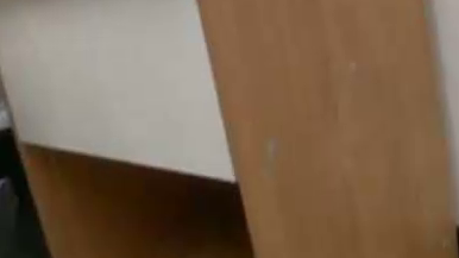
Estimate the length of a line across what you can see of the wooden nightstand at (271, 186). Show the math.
Real size ≈ 48.2 cm
Edge pixels: (54, 257), (443, 131)
Size in pixels = √((443 − 54)² + (257 − 131)²) = 409 px
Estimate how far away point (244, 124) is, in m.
0.44
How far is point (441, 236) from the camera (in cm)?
64.4
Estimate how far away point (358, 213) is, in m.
0.54
